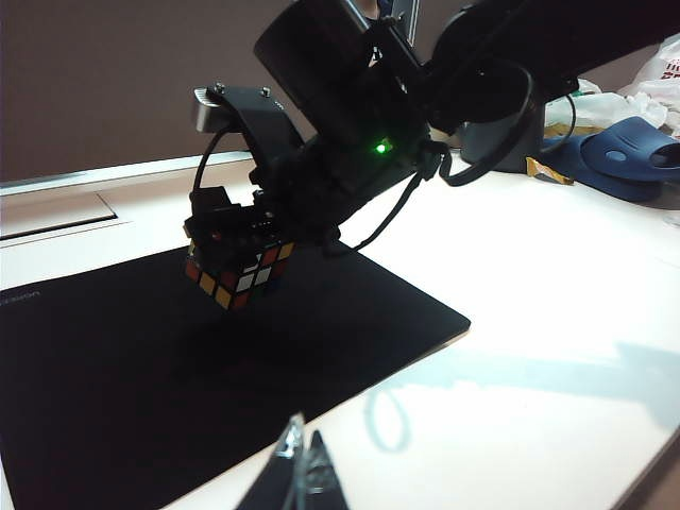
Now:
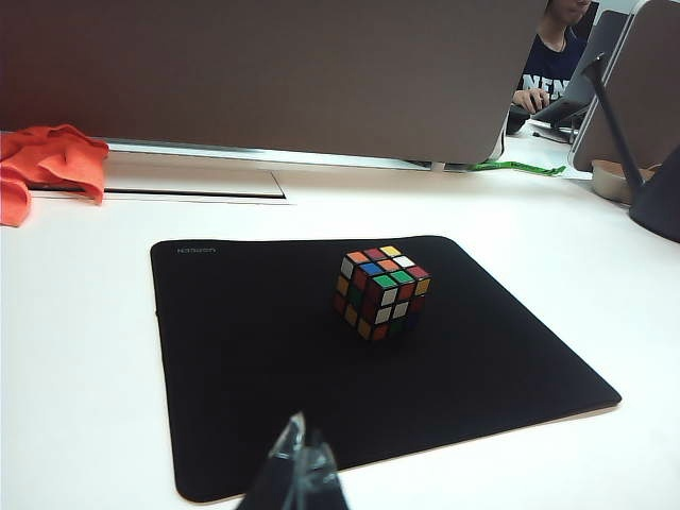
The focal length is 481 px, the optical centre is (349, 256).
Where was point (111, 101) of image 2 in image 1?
out of view
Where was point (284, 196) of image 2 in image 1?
[115, 215]
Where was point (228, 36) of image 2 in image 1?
[7, 58]
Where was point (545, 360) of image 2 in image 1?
[401, 307]
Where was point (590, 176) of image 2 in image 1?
hidden
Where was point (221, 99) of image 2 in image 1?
[17, 127]
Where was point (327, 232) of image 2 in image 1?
[172, 241]
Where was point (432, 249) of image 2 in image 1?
hidden
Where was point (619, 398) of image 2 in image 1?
[469, 323]
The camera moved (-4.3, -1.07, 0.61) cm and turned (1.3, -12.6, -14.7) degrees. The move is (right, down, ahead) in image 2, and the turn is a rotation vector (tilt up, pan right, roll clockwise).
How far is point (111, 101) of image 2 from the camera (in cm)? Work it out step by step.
In image 1: out of view, so can't triangulate
Estimated depth: about 62.4 cm
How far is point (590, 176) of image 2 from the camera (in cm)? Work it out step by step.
In image 1: hidden, so can't triangulate
Estimated depth: about 104.6 cm
